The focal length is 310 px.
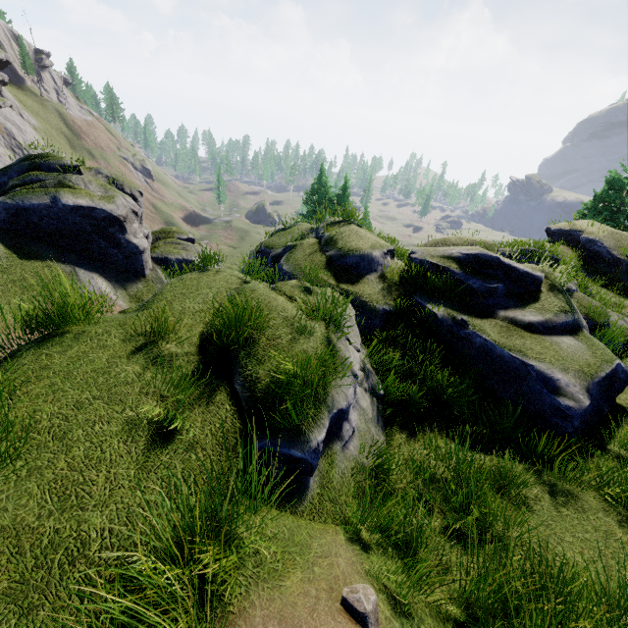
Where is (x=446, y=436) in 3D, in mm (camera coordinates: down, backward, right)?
(2578, -6625, 2805)

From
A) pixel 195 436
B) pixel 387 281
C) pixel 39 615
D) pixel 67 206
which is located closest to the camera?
pixel 39 615

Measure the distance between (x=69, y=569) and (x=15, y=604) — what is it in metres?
0.31

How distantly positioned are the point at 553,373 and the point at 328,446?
4929 millimetres

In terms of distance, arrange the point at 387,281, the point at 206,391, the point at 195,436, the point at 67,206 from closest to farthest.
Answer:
the point at 195,436 < the point at 206,391 < the point at 387,281 < the point at 67,206

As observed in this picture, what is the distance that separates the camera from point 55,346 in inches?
162

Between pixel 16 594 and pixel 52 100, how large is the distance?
95.0 m

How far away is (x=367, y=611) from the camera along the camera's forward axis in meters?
2.46

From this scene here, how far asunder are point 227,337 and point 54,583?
306cm

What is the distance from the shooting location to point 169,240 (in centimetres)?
2047

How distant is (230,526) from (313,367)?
230 cm

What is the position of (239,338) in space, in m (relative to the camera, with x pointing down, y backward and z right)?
(0.35, -4.62, -1.09)

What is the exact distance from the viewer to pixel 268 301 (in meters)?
5.91

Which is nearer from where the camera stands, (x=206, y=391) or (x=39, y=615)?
(x=39, y=615)

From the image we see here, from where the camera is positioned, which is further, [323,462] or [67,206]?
[67,206]

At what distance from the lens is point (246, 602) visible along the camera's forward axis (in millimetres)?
2316

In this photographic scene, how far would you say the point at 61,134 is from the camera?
6350cm

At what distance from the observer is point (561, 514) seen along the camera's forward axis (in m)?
4.67

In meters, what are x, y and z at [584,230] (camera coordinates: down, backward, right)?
(-5.32, -19.92, 17.15)

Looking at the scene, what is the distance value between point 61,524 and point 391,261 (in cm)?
1043

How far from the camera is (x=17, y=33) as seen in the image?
62.6 meters

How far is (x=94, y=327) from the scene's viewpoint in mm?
4609

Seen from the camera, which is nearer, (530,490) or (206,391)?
(206,391)
